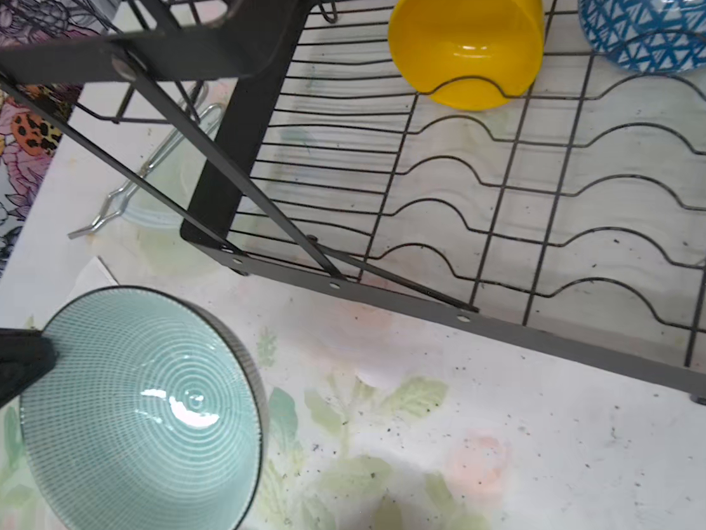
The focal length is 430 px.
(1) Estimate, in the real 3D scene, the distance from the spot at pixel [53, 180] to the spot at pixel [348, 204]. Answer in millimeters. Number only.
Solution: 464
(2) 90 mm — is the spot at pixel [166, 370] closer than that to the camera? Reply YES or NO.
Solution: NO
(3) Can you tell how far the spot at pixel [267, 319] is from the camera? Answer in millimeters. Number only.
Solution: 388
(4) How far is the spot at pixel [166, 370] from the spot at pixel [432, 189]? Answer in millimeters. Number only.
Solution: 249
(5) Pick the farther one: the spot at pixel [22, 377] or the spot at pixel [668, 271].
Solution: spot at pixel [668, 271]
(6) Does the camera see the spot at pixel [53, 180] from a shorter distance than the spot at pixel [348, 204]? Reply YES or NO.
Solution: NO
